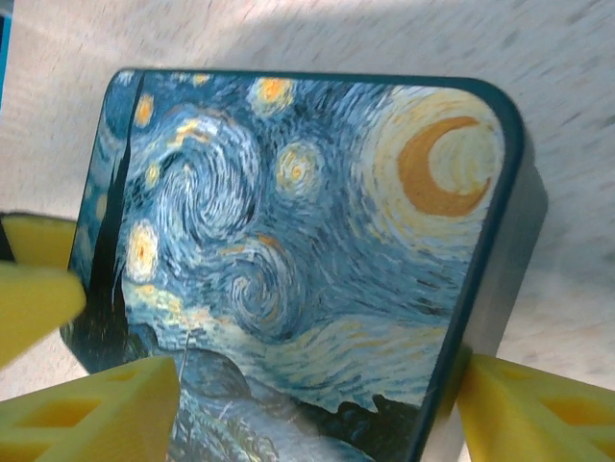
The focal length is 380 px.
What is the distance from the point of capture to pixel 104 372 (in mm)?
81

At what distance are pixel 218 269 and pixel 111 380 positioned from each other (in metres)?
0.041

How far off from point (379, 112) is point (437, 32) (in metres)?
0.100

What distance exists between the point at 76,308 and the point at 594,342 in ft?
0.585

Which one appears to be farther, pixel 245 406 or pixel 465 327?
pixel 245 406

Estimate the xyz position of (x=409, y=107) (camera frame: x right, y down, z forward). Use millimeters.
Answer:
(21, -27, 79)

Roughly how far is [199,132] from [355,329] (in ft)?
0.265

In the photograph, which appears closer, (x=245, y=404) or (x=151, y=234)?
(x=245, y=404)

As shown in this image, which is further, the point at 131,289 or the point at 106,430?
the point at 131,289

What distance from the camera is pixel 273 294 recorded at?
96 mm

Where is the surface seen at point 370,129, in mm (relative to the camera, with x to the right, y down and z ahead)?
(14, -23, 83)

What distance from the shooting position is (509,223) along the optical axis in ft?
0.248

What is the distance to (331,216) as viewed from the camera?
88 millimetres

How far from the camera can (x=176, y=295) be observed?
121 millimetres

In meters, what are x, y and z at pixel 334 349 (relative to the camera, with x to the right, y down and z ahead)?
(0.006, 0.026, 0.084)

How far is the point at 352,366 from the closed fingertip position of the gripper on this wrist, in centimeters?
1.5

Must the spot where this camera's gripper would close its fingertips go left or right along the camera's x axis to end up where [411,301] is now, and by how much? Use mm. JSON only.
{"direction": "right", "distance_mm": 19}

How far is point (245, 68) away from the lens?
22.9 cm

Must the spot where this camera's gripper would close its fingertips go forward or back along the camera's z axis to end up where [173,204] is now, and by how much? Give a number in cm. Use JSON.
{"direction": "forward", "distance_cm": 3.3}

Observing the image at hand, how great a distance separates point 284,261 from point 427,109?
0.048 metres

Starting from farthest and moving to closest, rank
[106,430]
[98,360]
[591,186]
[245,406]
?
1. [98,360]
2. [591,186]
3. [245,406]
4. [106,430]

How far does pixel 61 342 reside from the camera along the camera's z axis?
0.354 metres

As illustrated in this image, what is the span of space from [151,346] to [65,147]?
0.352 metres

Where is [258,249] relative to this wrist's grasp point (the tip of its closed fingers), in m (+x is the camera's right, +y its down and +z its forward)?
(-0.015, -0.031, 0.008)

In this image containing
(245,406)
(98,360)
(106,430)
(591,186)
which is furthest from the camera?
(98,360)

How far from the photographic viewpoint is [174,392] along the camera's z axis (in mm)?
93

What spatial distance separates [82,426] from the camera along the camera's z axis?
0.200ft
